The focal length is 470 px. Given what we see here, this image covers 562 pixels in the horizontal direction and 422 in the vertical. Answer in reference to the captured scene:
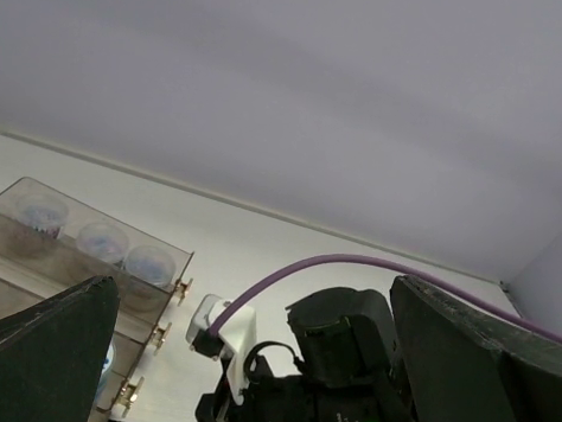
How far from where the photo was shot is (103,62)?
692 mm

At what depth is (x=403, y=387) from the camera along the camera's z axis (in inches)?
12.29

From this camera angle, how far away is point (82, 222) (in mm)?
551

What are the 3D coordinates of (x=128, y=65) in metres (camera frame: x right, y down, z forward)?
(-0.230, -0.218, 0.701)

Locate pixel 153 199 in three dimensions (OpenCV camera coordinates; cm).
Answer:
(-20.2, -1.8, 73.3)

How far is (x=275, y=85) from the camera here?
2.465ft

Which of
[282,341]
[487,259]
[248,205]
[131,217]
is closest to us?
[282,341]

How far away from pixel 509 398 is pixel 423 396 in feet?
0.155

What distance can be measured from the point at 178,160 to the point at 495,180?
2.010ft

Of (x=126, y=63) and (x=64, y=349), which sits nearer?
(x=64, y=349)

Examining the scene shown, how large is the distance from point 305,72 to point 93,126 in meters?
0.352

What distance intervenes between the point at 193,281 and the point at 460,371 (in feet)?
1.833

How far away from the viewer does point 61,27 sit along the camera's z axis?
656mm

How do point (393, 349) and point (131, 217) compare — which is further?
point (131, 217)

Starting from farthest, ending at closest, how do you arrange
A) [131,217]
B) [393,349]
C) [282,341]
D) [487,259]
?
[487,259] > [131,217] > [282,341] > [393,349]

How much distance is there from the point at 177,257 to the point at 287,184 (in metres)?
0.346

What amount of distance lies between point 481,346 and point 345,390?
0.864ft

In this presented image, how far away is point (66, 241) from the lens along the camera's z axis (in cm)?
53.1

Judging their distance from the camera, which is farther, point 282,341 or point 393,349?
point 282,341

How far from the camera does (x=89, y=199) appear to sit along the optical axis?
66.4 cm

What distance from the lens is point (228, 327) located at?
354 mm

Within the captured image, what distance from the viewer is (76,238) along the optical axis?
0.528 m

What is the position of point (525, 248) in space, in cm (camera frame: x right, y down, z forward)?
(55.4, 8.5, 105.3)
